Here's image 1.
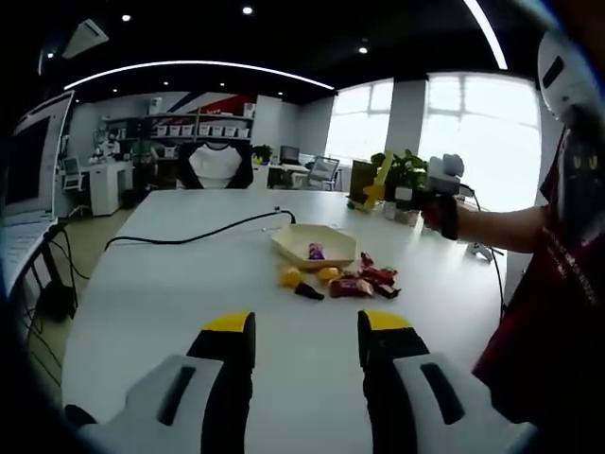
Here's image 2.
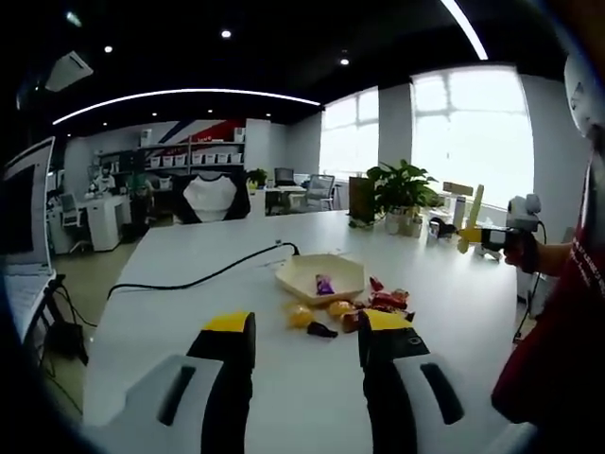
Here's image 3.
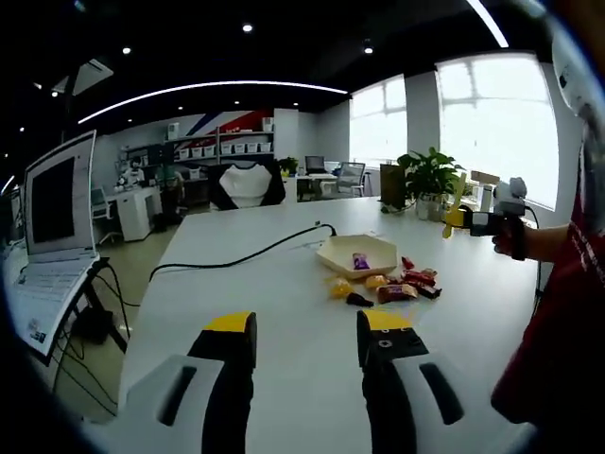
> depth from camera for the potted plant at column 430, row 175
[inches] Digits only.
32.6
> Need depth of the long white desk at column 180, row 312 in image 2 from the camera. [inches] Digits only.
11.7
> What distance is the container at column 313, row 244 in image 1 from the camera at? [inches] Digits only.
19.5
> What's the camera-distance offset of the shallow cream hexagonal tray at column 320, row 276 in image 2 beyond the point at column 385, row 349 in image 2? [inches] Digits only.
15.4
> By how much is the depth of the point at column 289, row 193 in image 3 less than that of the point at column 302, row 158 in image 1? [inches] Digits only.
22.8
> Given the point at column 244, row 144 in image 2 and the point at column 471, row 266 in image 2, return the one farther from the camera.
point at column 244, row 144 in image 2
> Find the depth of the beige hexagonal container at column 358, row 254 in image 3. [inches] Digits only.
19.8
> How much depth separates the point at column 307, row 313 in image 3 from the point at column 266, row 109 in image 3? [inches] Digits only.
168.0
